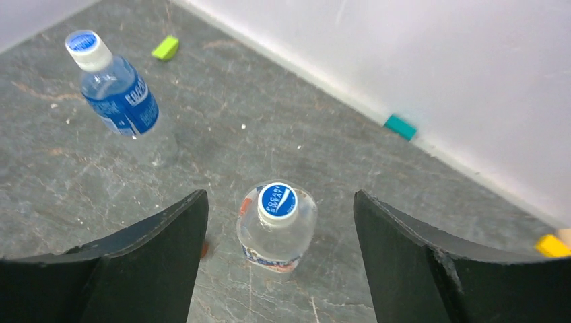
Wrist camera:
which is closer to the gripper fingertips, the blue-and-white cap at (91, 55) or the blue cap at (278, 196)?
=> blue cap
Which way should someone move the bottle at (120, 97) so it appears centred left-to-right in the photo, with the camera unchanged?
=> right
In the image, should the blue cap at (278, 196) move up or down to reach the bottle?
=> up
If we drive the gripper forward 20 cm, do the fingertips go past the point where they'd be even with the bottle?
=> yes
